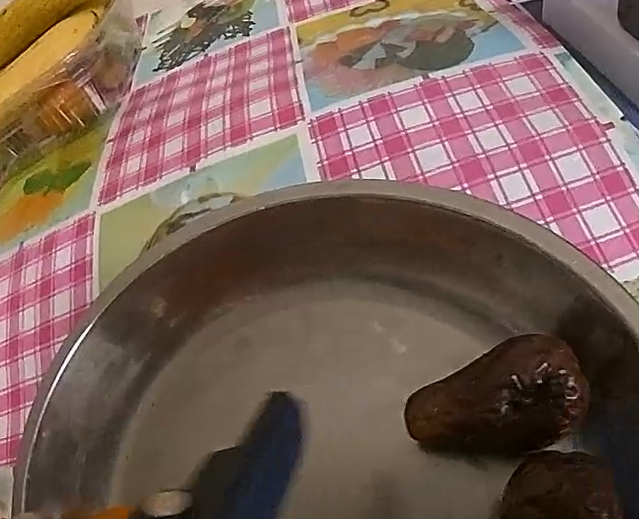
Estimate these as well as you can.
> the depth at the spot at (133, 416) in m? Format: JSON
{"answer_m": 0.195}
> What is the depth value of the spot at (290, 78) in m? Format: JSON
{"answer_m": 0.276}
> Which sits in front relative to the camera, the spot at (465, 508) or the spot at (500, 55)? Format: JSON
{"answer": "spot at (465, 508)"}
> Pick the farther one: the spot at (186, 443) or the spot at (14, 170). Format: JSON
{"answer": "spot at (14, 170)"}
